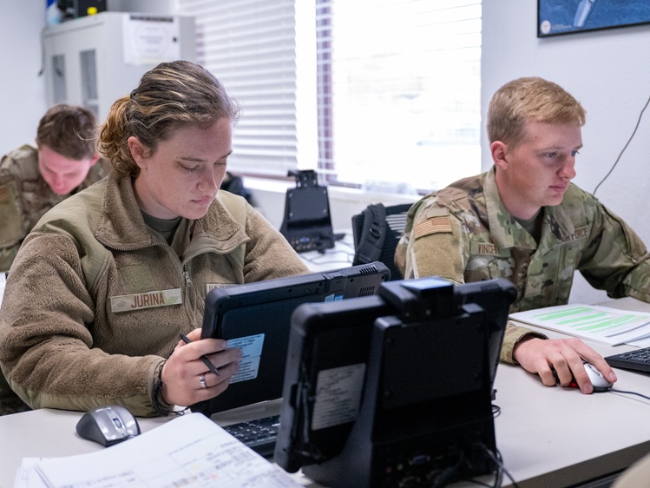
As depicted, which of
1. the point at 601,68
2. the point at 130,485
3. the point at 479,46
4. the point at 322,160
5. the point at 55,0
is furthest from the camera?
the point at 55,0

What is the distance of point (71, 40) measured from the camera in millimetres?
4786

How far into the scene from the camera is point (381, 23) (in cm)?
354

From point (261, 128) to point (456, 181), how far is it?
2524 millimetres

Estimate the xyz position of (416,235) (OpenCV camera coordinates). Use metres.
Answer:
(0.22, -0.02, 1.90)

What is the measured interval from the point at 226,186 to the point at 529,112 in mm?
2412

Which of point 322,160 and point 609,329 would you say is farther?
point 322,160

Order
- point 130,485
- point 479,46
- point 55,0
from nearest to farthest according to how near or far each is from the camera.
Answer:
1. point 130,485
2. point 479,46
3. point 55,0

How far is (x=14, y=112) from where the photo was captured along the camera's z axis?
5.03m

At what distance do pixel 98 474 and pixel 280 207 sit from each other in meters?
3.21

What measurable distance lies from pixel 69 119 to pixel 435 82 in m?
1.47

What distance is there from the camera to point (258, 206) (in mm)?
4414

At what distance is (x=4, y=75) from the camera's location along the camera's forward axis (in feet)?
16.3

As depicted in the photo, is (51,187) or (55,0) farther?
(55,0)

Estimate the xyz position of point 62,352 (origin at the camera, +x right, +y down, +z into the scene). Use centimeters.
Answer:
(-44, 18, 133)

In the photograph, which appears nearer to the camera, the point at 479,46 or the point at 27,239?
the point at 27,239

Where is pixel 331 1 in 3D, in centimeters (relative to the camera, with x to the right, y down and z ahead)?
(3, -117, 384)

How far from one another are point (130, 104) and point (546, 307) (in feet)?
3.74

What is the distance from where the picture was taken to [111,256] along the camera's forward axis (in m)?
1.48

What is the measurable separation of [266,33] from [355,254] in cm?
217

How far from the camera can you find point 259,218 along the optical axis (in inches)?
69.1

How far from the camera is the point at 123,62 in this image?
14.8 feet

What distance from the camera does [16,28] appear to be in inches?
197
